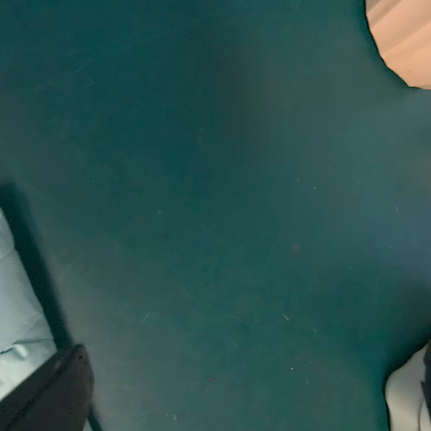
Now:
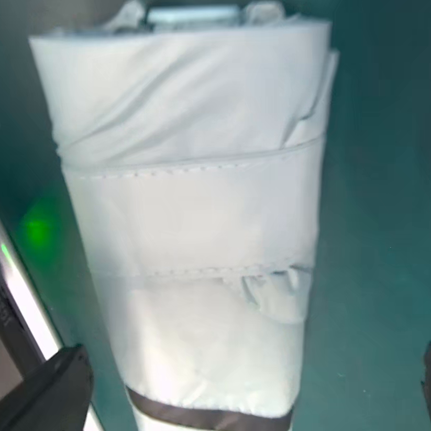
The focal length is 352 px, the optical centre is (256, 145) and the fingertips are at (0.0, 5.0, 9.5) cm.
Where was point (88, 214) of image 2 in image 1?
out of view
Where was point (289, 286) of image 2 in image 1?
[19, 356]
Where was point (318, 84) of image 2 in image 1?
out of view
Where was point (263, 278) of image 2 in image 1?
out of view
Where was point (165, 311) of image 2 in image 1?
out of view
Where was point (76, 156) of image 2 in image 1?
out of view
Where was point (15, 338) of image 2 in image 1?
out of view
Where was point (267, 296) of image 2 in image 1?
[4, 371]
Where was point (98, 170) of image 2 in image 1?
out of view
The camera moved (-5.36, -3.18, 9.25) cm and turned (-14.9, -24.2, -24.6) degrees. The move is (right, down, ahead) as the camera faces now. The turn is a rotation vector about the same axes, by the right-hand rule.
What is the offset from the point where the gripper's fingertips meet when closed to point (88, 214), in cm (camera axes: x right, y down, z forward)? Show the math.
Match in image 1: out of view, so can't triangulate
Depth by eye ≈ 8.6 cm
Right of the camera = (x − centre x) × depth / focal length = (88 − 256) × 8.6 / 352 = -4.1 cm
Down from the camera = (y − centre y) × depth / focal length = (214 − 145) × 8.6 / 352 = 1.7 cm
From the fingertips = (right, down, depth) − fingertips = (-4.1, 1.7, 8.6) − (0.0, 5.0, 9.5) = (-4.1, -3.3, -0.9) cm
Between the fingers? no
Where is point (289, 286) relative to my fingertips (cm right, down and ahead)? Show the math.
Match in image 1: (19, 356)
Lens distortion: small, but non-square pixels can throw off triangulation
Depth by eye ≈ 9.8 cm
Right of the camera ≈ 0.9 cm
Down from the camera ≈ 3.7 cm
From the fingertips = (right, down, depth) − fingertips = (0.9, 3.7, 9.8) − (0.0, 5.0, 9.5) = (0.9, -1.3, 0.3) cm
Between the fingers? maybe
